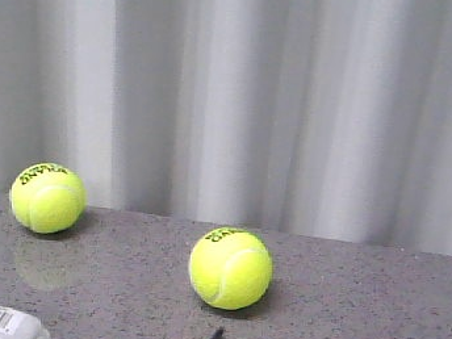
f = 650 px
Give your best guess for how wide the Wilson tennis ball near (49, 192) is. Approx. 6.8 centimeters
